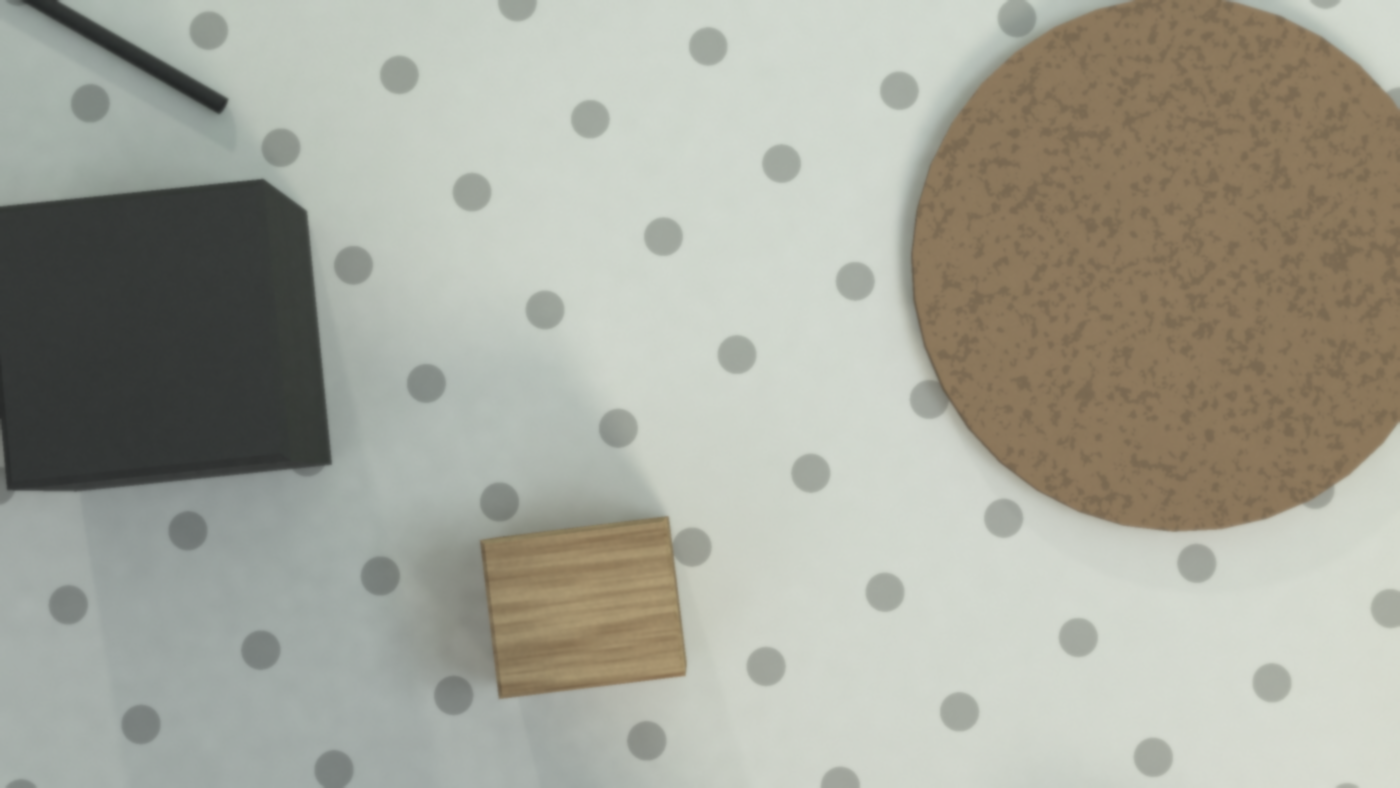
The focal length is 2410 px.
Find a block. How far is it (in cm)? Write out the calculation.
Location: (158, 338)
Endpoints: (141, 191), (170, 481)
Size in pixels = √((170 - 141)² + (481 - 191)²) = 291 px
Actual size ≈ 4.2 cm
Distance = focal length × actual size / size in pixels = 2410 × 4.2 / 291 = 34.8 cm
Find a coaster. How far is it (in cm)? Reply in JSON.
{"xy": [1169, 264], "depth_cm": 38.9}
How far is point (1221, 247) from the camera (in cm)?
38.9
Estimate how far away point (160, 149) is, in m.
0.394
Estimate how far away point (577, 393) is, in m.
0.392
